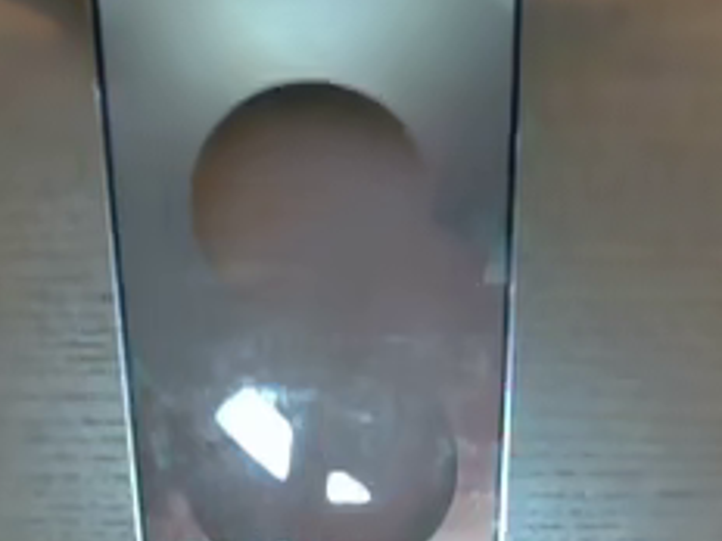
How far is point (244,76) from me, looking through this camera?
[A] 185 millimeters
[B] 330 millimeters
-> A
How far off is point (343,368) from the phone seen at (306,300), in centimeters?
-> 1.6 centimeters.
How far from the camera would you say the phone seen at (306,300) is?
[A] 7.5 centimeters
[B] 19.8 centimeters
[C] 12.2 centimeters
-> B
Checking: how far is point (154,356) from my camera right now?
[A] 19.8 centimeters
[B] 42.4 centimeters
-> A
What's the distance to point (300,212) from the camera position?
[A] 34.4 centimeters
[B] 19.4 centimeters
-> B
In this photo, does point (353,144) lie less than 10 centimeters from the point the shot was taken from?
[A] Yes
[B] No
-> B
